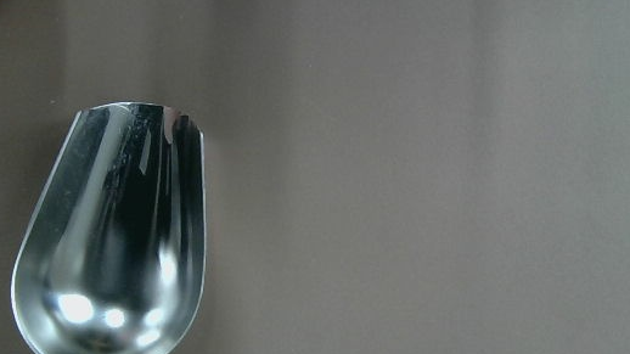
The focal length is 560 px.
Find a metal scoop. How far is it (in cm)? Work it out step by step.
Pixel: (106, 292)
Edge pixels: (19, 256), (192, 318)
Size in the image = sqrt((192 - 19)^2 + (318 - 256)^2) = 184 px
True size: about 9.6 cm
Depth = focal length * true size / size in the image = 560 * 9.6 / 184 = 29.2 cm
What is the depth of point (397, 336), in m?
0.338
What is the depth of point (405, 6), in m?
0.330
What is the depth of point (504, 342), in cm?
33.9
